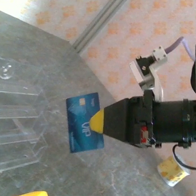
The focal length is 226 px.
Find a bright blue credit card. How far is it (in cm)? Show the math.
Position in the image: (85, 122)
Endpoints: (81, 96), (87, 150)
Apparent size = sqrt((87 - 81)^2 + (150 - 96)^2) = 54 px
Physical size: about 8.1 cm
Depth = focal length * physical size / apparent size = 226 * 8.1 / 54 = 33.9 cm
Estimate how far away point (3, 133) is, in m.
0.328
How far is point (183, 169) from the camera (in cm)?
62.0
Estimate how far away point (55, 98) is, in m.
0.508
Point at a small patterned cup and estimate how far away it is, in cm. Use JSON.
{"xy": [173, 172], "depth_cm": 62.8}
